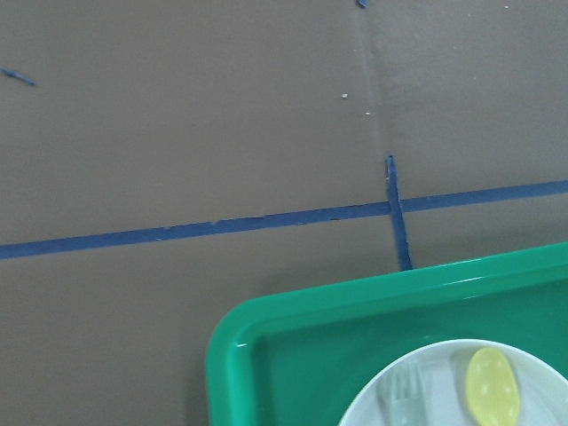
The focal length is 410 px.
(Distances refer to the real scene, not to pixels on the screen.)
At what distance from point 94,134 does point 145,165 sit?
4.7cm

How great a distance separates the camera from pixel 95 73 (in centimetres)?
32.7

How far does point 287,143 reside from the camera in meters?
0.322

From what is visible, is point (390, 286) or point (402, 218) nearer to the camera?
point (390, 286)

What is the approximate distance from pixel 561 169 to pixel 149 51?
1.132 ft

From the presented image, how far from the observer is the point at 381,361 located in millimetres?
289

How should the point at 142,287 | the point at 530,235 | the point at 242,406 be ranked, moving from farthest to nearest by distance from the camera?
the point at 530,235 > the point at 142,287 > the point at 242,406

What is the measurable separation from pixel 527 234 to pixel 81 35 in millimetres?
387

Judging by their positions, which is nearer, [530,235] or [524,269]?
[524,269]

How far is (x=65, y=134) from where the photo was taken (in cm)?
31.6

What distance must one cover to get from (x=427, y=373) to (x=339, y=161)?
0.537ft

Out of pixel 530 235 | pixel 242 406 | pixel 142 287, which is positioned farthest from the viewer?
pixel 530 235

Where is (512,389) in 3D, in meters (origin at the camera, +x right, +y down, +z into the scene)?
(0.154, 0.118, 0.276)

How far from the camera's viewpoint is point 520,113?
1.108 ft

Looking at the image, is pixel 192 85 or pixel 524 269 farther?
pixel 192 85

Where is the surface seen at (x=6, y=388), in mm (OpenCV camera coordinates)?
(-188, 118, 278)

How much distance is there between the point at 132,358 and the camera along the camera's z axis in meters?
0.285

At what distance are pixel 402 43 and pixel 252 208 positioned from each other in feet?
0.619

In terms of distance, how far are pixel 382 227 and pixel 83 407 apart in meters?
0.245

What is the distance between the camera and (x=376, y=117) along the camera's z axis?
0.330m

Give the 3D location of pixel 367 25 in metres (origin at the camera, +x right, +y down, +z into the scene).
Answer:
(0.071, -0.159, 0.346)

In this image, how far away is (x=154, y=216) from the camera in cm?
30.6

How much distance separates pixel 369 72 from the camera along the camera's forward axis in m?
0.338
